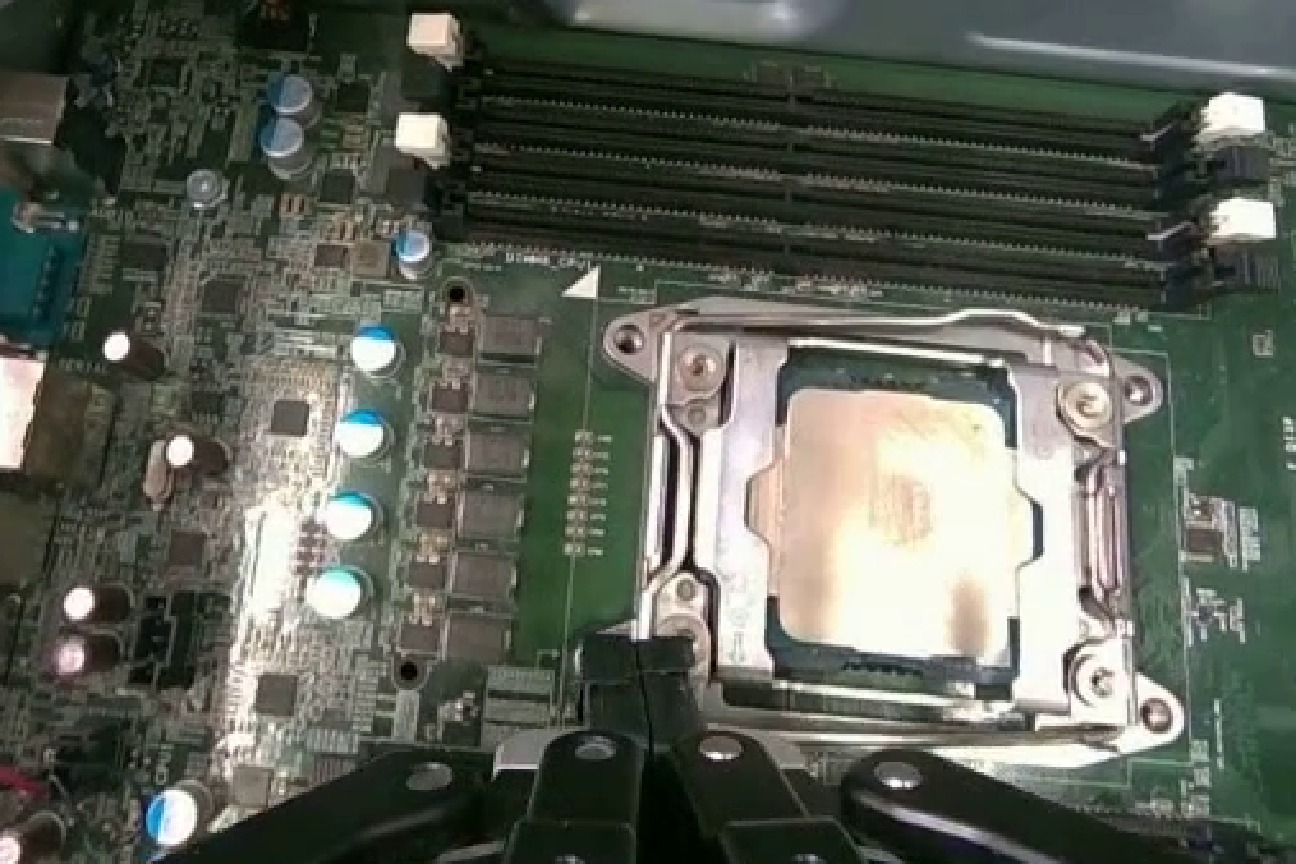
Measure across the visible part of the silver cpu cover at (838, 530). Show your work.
Real span ≈ 8.2 cm
Opposite edges: (647, 522), (1125, 542)
Span in the image = √((1125 - 647)² + (542 - 522)²) = 478 px
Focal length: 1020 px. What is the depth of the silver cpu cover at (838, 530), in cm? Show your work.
Distance = focal length × real span / span in the image = 1020 × 8.2 / 478 = 17.5 cm
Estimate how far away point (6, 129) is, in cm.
16.7
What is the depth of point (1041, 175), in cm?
19.3
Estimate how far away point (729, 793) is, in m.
0.104
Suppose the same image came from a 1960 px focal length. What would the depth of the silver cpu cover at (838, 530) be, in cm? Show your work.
Distance = focal length × real span / span in the image = 1960 × 8.2 / 478 = 33.6 cm
